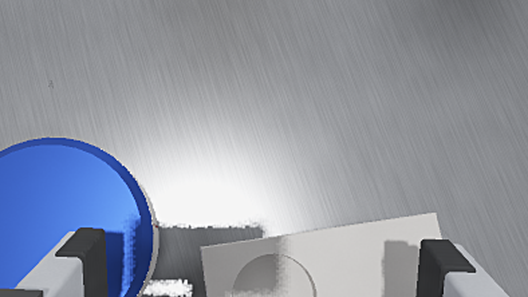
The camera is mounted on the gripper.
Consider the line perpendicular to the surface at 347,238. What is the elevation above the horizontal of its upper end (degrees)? 90
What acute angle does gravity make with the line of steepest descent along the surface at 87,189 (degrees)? 90
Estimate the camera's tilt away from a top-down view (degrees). 13
